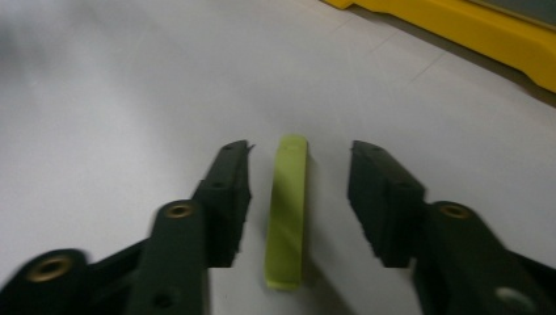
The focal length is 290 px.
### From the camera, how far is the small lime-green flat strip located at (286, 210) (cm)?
11.2

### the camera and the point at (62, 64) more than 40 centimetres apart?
nope

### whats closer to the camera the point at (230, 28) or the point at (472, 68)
point at (472, 68)

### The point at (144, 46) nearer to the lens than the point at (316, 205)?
nope

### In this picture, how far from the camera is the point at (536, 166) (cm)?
12.1

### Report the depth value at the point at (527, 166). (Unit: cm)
12.1

